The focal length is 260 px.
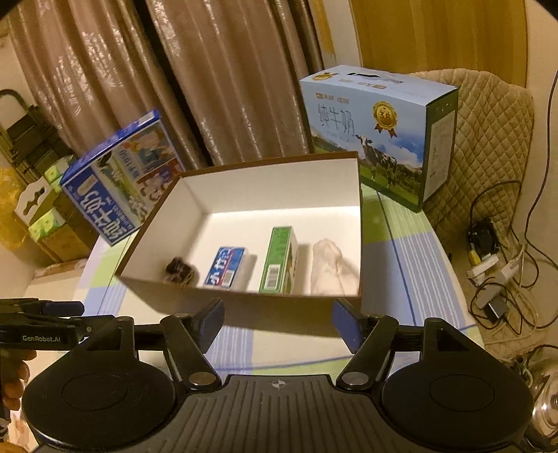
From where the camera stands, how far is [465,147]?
47.0 cm

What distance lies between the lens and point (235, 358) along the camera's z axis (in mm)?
337

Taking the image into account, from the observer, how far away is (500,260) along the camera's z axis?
0.589m

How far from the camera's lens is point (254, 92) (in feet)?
4.152

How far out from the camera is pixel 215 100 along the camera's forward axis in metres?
1.287

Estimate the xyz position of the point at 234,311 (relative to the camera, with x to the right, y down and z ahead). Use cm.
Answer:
(-5.5, 8.5, 31.0)

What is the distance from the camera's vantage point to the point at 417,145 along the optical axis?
32.4 cm

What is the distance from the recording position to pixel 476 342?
0.254 m

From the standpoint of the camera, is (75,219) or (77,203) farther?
(75,219)

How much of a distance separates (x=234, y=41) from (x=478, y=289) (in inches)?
57.61

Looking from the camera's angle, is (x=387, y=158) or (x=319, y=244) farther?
(x=387, y=158)

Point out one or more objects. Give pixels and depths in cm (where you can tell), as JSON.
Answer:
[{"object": "light blue milk case", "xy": [380, 129], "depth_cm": 36.7}, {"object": "white crumpled cloth", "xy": [328, 267], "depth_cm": 32.5}, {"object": "blue toothpaste box", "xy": [225, 267], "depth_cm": 40.5}, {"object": "dark blue milk carton case", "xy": [122, 181], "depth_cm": 50.3}, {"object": "dark hair tie", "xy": [179, 269]}, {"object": "green carton", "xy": [279, 260], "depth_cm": 35.6}]

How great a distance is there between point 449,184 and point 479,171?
110 mm

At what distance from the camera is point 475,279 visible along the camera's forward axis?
0.582 metres

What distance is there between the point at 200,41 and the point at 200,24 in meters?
0.107

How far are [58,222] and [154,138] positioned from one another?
0.873m

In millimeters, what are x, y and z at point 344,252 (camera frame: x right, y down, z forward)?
(103, 17, 405)

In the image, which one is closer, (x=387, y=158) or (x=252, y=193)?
(x=387, y=158)
